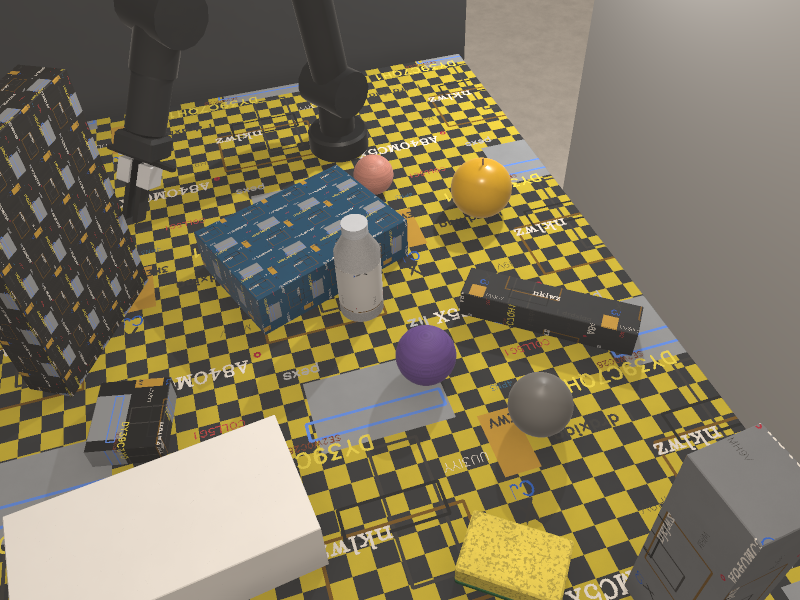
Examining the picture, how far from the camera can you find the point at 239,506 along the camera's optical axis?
637mm

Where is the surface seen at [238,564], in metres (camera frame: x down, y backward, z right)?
(0.219, -0.603, -0.134)

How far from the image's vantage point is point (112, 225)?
2.764 feet

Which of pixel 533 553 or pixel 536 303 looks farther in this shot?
pixel 536 303

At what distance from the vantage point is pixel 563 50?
10.614 ft

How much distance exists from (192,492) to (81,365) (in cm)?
26.4

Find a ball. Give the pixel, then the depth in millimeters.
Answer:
[425, 355], 765 millimeters

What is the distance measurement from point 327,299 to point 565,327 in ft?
0.952

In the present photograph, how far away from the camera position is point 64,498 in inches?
25.49

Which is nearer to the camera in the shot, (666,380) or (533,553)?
(533,553)

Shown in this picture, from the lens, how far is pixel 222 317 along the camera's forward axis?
35.10 inches

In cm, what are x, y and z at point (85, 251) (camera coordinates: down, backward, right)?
(-5.3, -79.9, -34.5)

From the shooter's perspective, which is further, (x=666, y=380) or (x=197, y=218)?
(x=197, y=218)

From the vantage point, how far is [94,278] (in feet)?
2.697

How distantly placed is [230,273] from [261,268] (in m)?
0.037

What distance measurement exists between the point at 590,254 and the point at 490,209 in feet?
0.469

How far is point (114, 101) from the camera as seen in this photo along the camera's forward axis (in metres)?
1.195

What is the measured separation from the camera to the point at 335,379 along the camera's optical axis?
0.821m
